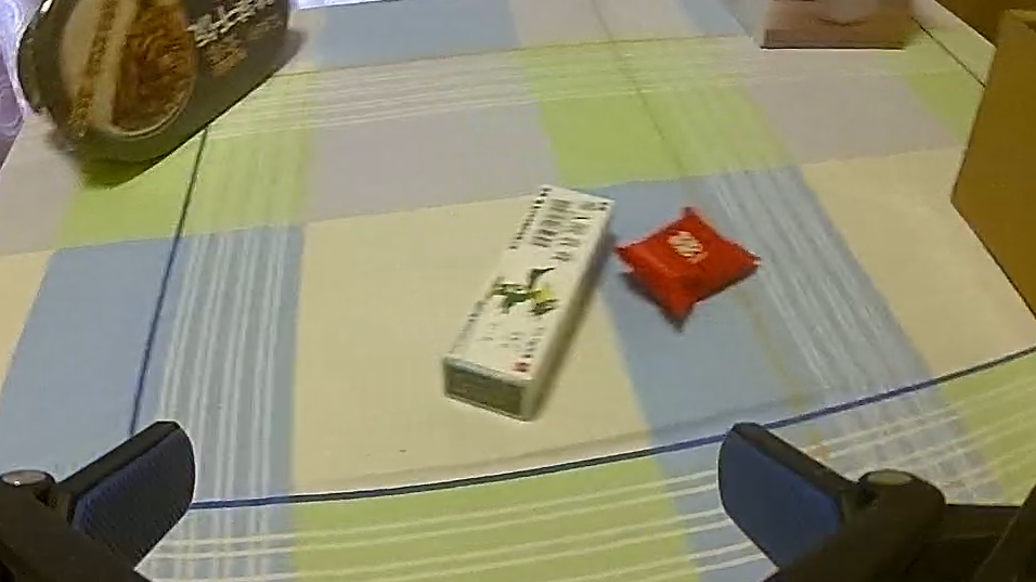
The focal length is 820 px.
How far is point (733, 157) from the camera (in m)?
0.460
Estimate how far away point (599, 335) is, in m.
0.355
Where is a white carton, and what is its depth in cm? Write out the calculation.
Location: (513, 338)
Edges: (491, 280), (574, 318)
Size in the image = sqrt((574 - 491)**2 + (318 - 280)**2) = 91 px
True size ~ 3.8 cm
Distance from the camera = focal length * true size / size in the image = 820 * 3.8 / 91 = 34.2 cm
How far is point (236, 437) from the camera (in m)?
0.310
